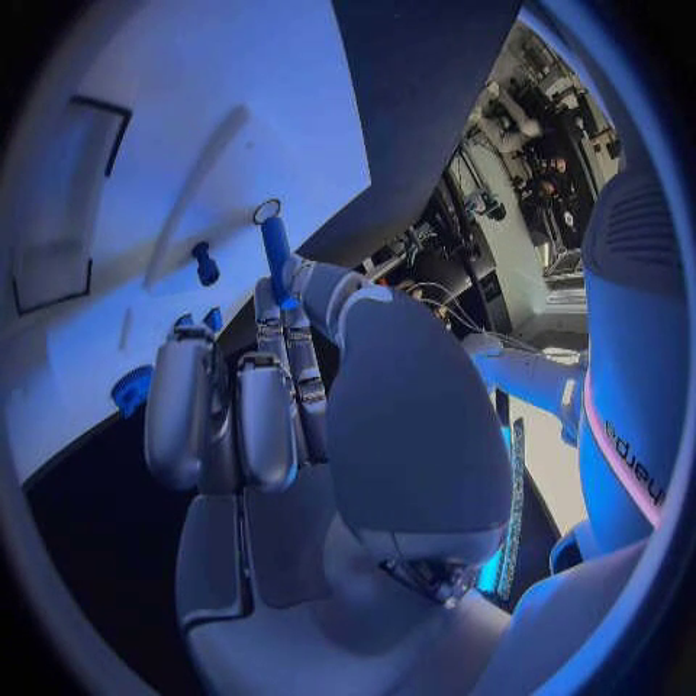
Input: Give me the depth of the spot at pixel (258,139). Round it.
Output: 7 cm
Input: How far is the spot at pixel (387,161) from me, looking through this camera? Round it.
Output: 17 cm
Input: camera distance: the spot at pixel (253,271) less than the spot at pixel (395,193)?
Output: Yes
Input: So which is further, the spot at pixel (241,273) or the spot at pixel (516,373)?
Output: The spot at pixel (516,373)
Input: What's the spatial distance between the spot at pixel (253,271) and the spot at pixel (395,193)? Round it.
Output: 22 cm
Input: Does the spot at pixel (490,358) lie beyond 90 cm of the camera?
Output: No
